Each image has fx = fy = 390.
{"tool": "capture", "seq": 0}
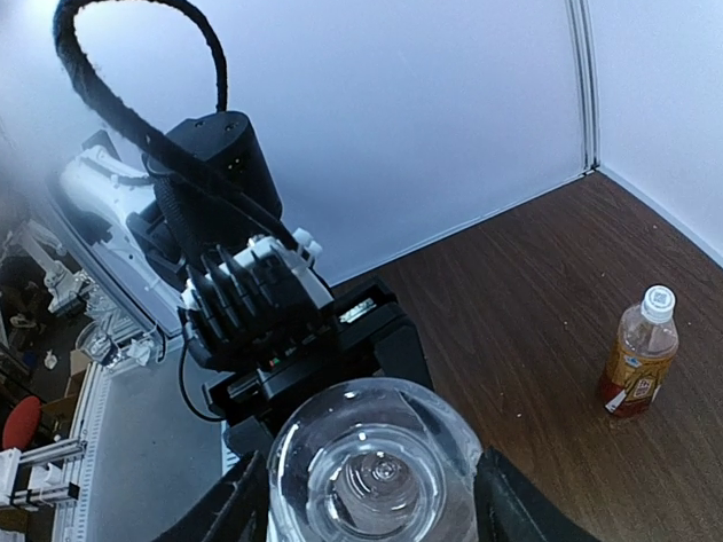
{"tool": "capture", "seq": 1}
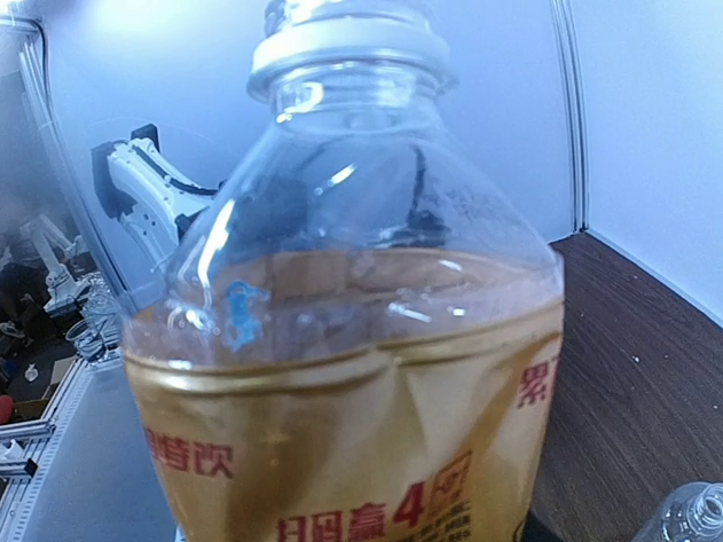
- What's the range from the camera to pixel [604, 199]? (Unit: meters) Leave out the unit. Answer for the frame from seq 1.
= 0.703
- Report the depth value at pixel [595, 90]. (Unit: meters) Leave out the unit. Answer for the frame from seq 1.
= 0.615
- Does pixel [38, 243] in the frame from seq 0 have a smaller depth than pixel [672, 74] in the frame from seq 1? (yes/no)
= No
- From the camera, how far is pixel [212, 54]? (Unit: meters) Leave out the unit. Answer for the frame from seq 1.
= 0.550
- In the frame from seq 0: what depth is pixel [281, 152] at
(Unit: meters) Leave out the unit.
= 0.589
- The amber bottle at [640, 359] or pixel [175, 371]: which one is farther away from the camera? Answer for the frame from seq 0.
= pixel [175, 371]
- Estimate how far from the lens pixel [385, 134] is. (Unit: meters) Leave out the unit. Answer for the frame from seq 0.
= 0.613
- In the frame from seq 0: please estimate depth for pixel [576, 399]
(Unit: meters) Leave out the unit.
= 0.410
